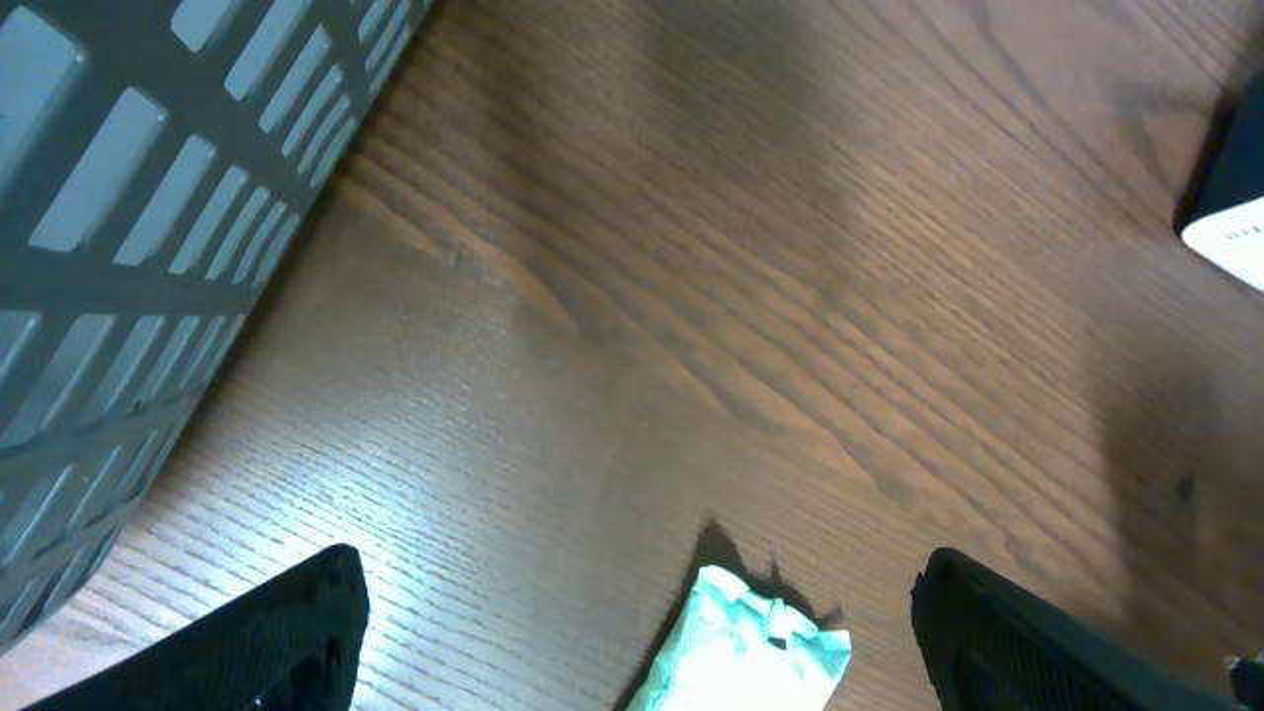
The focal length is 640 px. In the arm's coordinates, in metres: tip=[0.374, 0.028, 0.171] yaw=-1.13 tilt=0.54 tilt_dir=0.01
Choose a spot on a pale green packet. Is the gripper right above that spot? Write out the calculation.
Pale green packet: pixel (725, 668)
Where the gripper would land: (528, 446)
Gap right in the image ≈ 0.080 m
Gap up in the image ≈ -0.090 m
Image right, in the arm's axes = (cos(yaw), sin(yaw)) = (cos(-1.13), sin(-1.13)) = (0.427, -0.904)
Image up, in the arm's axes = (-sin(yaw), cos(yaw)) = (0.904, 0.427)
Move = gap right × image right + gap up × image up = 0.080 × (0.427, -0.904) + (-0.090) × (0.904, 0.427) = (-0.047, -0.111) m
Goal = tip + move = (0.374, 0.028) + (-0.047, -0.111) = (0.327, -0.083) m
Length of the move = √((-0.047)² + (-0.111)²) = 0.121 m
Lined up (within 0.02 m)? 0.121 ≥ 0.02, so no
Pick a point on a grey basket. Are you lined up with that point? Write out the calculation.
Grey basket: pixel (186, 105)
Where the gripper would land: (528, 446)
Gap right in the image ≈ -0.071 m
Gap up in the image ≈ 0.075 m
Image right, in the arm's axes = (cos(yaw), sin(yaw)) = (cos(-1.13), sin(-1.13)) = (0.427, -0.904)
Image up, in the arm's axes = (-sin(yaw), cos(yaw)) = (0.904, 0.427)
Move = gap right × image right + gap up × image up = -0.071 × (0.427, -0.904) + 0.075 × (0.904, 0.427) = (0.037, 0.096) m
Goal = tip + move = (0.374, 0.028) + (0.037, 0.096) = (0.411, 0.124) m
Length of the move = √(0.037² + 0.096²) = 0.103 m
Lined up (within 0.02 m)? 0.103 ≥ 0.02, so no
